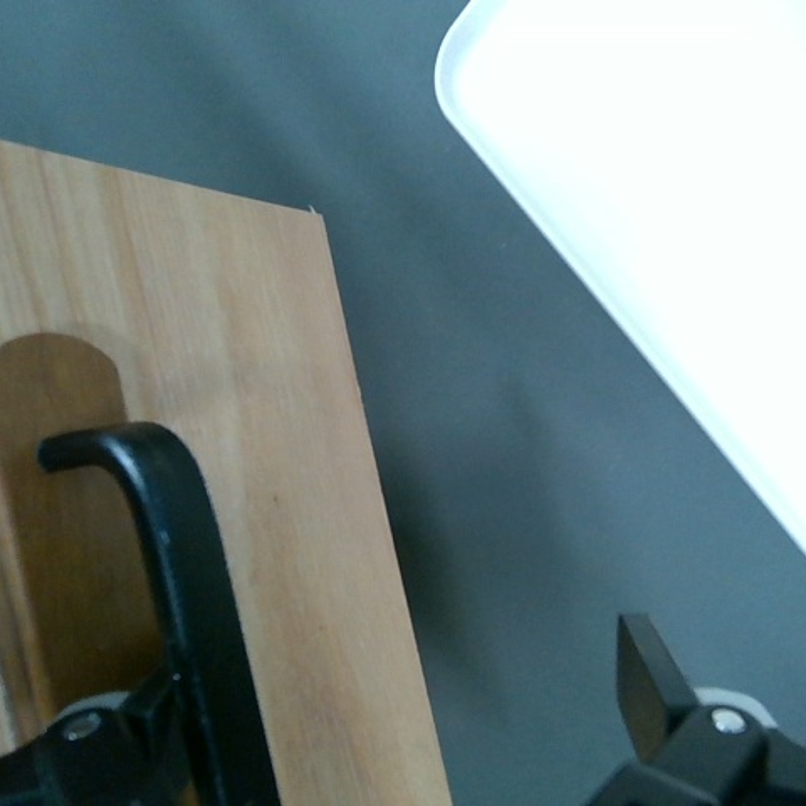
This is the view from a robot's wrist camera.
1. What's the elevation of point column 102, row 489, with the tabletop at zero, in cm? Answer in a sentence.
Measured up from the tabletop, point column 102, row 489 is at 25.6 cm.
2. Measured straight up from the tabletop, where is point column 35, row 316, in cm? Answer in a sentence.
Point column 35, row 316 is 25.8 cm above the tabletop.
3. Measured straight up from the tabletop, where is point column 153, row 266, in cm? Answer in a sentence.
Relative to the tabletop, the height of point column 153, row 266 is 22.5 cm.
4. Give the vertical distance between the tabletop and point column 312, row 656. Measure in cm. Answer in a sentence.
Point column 312, row 656 is 21.0 cm above the tabletop.
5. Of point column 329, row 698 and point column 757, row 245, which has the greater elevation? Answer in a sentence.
Of point column 329, row 698 and point column 757, row 245, point column 329, row 698 is higher.
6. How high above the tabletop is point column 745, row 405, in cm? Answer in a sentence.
Point column 745, row 405 is 0.0 cm above the tabletop.
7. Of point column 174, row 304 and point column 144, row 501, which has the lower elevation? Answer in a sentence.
Of point column 174, row 304 and point column 144, row 501, point column 174, row 304 is lower.
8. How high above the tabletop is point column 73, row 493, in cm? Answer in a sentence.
Relative to the tabletop, the height of point column 73, row 493 is 26.2 cm.
